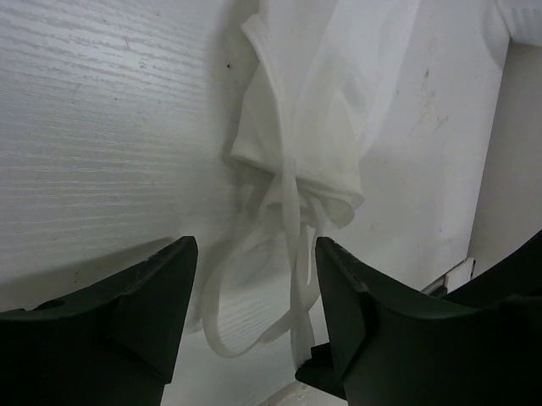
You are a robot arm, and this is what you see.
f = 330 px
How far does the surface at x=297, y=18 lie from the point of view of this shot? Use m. 0.181 meters
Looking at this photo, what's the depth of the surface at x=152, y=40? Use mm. 129 millimeters
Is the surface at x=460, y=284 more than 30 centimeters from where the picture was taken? yes
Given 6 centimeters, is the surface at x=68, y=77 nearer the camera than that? no
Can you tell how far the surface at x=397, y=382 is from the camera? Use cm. 6.7 centimeters
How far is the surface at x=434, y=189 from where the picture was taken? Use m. 0.428 meters
